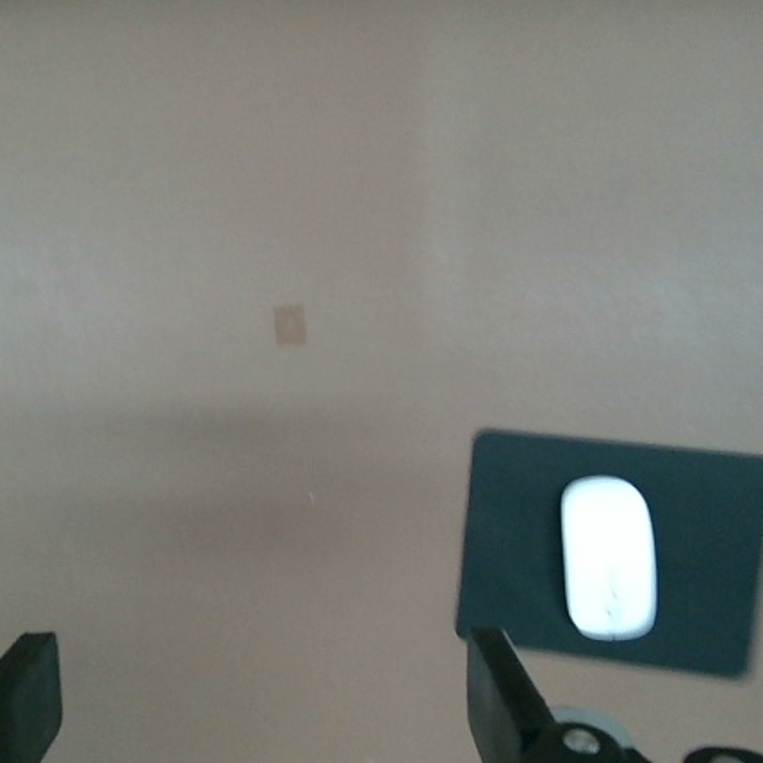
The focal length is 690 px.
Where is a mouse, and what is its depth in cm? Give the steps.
Location: (608, 532)
Endpoints: (604, 477), (615, 641)
Apparent size = sqrt((615 - 604)^2 + (641 - 477)^2) = 164 px
True size ≈ 12.3 cm
Distance from the camera = focal length * true size / apparent size = 690 * 12.3 / 164 = 51.8 cm
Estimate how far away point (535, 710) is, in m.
0.115
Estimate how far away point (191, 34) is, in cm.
52.3
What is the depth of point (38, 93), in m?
0.547
